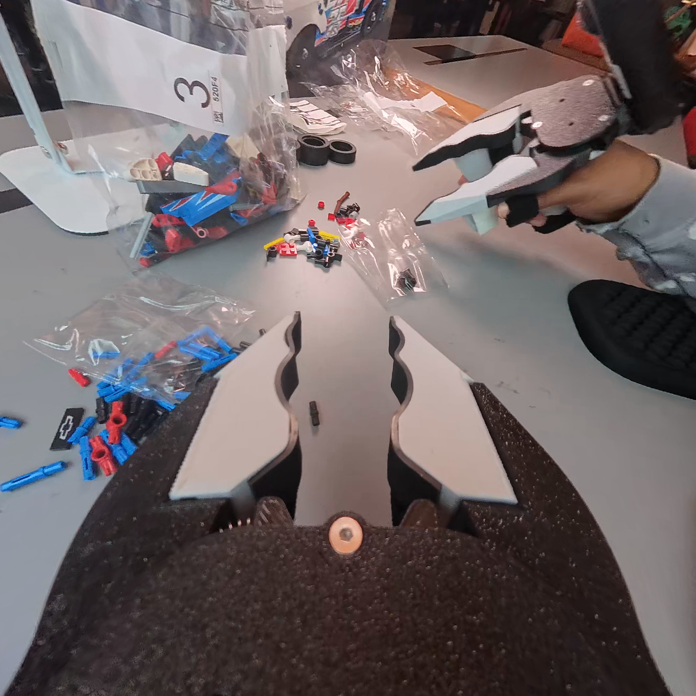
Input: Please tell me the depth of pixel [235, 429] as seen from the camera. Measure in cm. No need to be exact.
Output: 8 centimetres.
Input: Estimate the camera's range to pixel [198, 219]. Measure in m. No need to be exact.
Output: 0.23 metres.
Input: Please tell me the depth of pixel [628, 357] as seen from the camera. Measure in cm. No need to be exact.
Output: 25 centimetres.
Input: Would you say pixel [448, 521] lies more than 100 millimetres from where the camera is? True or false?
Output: False.
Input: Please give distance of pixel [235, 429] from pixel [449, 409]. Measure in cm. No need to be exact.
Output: 6 centimetres.
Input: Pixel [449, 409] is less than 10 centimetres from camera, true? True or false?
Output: True.
